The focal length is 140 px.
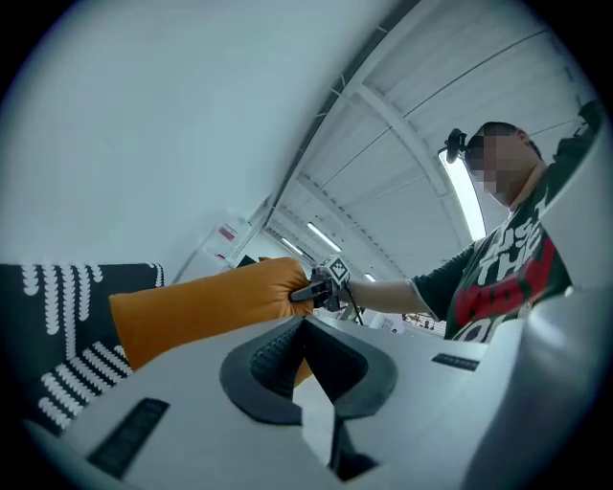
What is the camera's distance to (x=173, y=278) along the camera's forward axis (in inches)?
37.99

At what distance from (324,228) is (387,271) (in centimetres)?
218.3

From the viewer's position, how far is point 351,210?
106.70 inches

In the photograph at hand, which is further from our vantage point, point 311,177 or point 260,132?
point 311,177

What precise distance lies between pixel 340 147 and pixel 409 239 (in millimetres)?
1999

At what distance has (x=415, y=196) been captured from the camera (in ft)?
5.326

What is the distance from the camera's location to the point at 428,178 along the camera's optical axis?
4.277ft

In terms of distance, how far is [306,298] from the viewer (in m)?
0.347

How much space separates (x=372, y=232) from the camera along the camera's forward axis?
112.86 inches

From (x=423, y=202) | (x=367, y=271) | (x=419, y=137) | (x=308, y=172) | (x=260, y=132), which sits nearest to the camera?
(x=260, y=132)

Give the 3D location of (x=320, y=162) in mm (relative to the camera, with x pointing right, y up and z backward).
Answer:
(269, 1349, -2139)

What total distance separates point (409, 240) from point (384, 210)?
82.3 centimetres

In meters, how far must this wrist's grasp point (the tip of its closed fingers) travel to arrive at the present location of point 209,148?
0.782

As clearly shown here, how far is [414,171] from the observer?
1.372m

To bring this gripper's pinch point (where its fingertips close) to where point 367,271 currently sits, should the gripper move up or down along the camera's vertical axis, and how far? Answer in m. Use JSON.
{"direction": "down", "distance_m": 0.808}

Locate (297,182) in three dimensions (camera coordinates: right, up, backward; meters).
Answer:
(-0.120, 1.196, -2.597)

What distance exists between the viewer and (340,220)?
2.837 meters

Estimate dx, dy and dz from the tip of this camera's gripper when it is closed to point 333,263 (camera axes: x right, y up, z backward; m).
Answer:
(0.076, 0.002, -0.290)

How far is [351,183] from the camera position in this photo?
216.4cm

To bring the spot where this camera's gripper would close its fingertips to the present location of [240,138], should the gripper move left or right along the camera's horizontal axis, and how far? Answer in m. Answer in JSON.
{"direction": "left", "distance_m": 0.361}

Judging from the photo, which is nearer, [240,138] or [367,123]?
[240,138]

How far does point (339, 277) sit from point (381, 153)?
5.969ft

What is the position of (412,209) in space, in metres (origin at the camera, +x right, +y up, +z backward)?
(1.605, 0.540, -1.813)

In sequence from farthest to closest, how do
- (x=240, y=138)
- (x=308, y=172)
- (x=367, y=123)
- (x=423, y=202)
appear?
(x=308, y=172), (x=423, y=202), (x=367, y=123), (x=240, y=138)

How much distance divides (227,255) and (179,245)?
48.5 centimetres

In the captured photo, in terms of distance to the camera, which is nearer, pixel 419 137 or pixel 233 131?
pixel 233 131

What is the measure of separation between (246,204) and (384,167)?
1.835m
